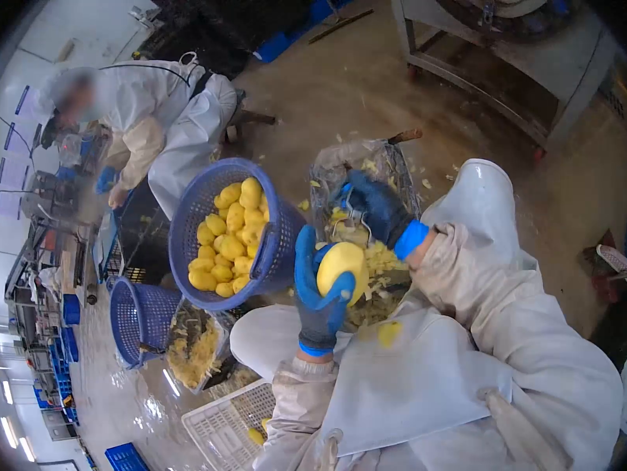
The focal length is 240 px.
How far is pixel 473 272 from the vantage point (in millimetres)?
248

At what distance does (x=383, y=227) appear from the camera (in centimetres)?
33.4

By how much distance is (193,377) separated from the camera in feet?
2.858

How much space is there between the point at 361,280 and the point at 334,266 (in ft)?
0.131

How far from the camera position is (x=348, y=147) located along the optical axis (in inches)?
24.84

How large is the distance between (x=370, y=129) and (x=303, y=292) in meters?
0.899

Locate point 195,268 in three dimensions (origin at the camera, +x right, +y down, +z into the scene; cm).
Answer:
(-39.3, 10.5, 73.1)

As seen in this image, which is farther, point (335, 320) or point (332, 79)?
point (332, 79)

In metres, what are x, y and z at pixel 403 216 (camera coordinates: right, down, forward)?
(0.127, -0.028, 0.324)

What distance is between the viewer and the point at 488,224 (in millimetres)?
307

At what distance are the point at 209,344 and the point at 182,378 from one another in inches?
9.18

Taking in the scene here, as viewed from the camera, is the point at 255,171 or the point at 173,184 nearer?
the point at 255,171

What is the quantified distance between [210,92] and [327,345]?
932 millimetres

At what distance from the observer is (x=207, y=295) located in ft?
2.403

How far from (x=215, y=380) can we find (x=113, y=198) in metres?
0.902

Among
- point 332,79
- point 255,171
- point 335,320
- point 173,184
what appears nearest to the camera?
point 335,320

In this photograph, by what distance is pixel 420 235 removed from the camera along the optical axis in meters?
0.305

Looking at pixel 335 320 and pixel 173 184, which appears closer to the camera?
pixel 335 320

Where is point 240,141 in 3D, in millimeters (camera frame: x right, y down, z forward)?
(-391, -510, 1197)

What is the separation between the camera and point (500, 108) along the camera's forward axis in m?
0.644

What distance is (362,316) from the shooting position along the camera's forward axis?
0.820 metres

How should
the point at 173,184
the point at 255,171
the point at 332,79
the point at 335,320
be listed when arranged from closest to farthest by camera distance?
the point at 335,320 < the point at 255,171 < the point at 173,184 < the point at 332,79

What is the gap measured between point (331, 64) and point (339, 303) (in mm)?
1370
